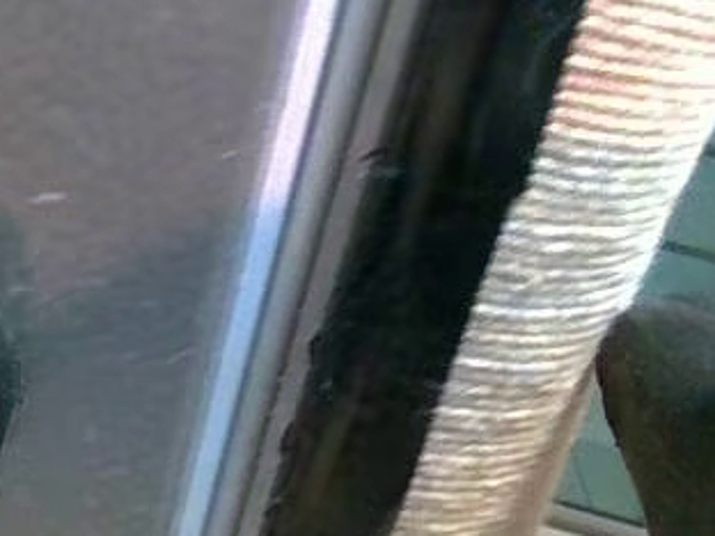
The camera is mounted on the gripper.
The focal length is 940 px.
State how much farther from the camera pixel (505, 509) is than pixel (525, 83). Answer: 33 mm
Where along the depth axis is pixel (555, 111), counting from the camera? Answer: 79 mm
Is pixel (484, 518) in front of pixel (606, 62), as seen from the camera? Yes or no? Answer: No
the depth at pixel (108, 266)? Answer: 98 mm
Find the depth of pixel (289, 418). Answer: 103 mm
